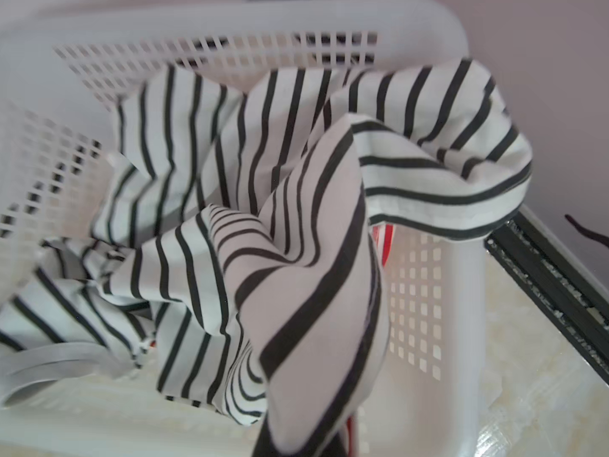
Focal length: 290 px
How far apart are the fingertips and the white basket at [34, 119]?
approx. 0.301 metres
